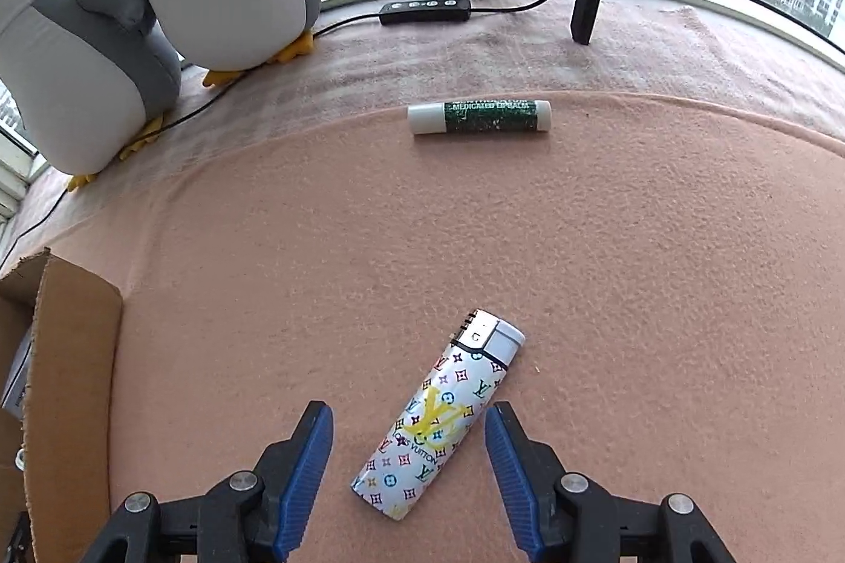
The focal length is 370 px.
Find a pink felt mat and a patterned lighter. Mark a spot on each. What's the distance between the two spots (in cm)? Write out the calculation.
Pink felt mat: pixel (617, 269), depth ≈ 13.8 cm
Patterned lighter: pixel (437, 413), depth ≈ 12.6 cm
Gap in the image plane ≈ 9.4 cm
Depth gap = 13.8 - 12.6 = 1.2 cm
Distance = √(gap in the image plane² + depth gap²) = √(9.4² + 1.2²) = 9.5 cm
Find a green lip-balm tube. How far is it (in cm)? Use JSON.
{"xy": [478, 116], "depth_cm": 16.0}
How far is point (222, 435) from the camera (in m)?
0.15
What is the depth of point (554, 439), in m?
0.12
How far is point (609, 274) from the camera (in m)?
0.14
